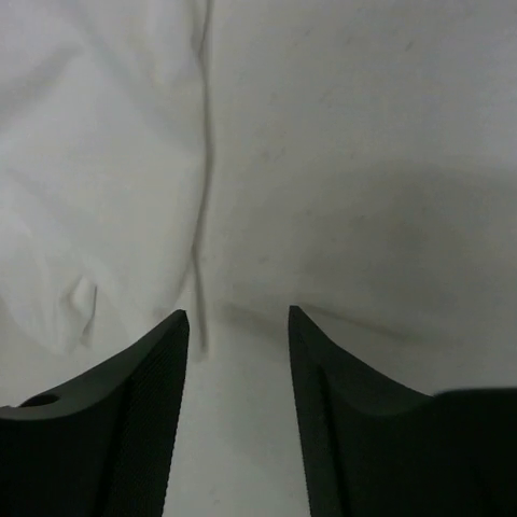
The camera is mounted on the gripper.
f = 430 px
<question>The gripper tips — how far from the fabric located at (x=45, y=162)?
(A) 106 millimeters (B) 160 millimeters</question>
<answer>(B) 160 millimeters</answer>
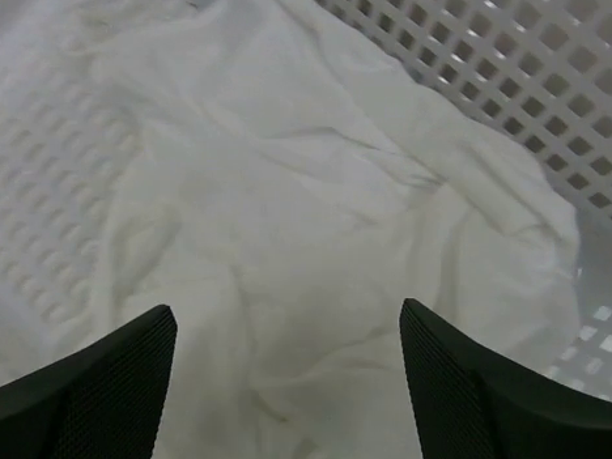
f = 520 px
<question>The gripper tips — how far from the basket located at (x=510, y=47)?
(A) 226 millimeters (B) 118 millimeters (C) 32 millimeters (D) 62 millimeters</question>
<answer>(B) 118 millimeters</answer>
